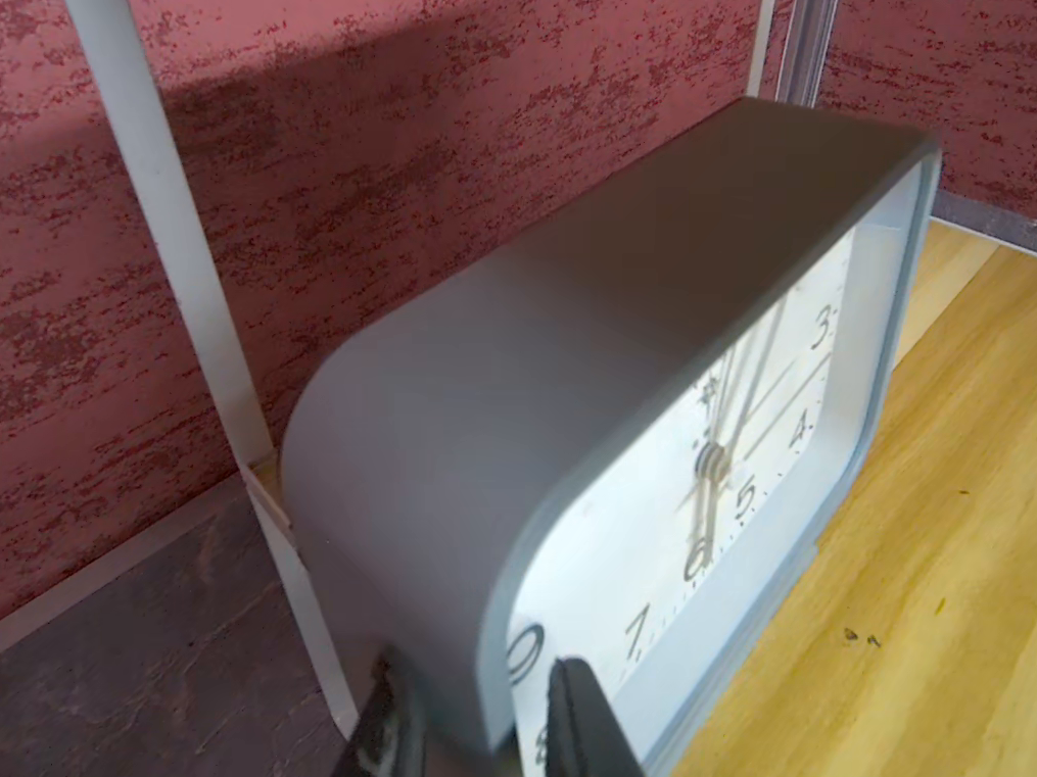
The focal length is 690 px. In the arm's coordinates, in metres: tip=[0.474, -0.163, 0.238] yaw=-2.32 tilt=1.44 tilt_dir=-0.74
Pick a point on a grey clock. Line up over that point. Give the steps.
Grey clock: pixel (571, 353)
Going straight down, the gripper lands at: (486, 694)
Gap right in the image ≈ 0.013 m
Gap up in the image ≈ 0.024 m
Image right, in the arm's axes = (cos(yaw), sin(yaw)) = (cos(-2.32), sin(-2.32)) = (-0.681, -0.732)
Image up, in the arm's axes = (-sin(yaw), cos(yaw)) = (0.732, -0.681)
Move = gap right × image right + gap up × image up = 0.013 × (-0.681, -0.732) + 0.024 × (0.732, -0.681) = (0.009, -0.026) m
New position = tip + move = (0.474, -0.163) + (0.009, -0.026) = (0.483, -0.189) m
Length of the move = √(0.009² + (-0.026)²) = 0.028 m
Lined up to begin with (within 0.02 m)? 0.028 ≥ 0.02, so no
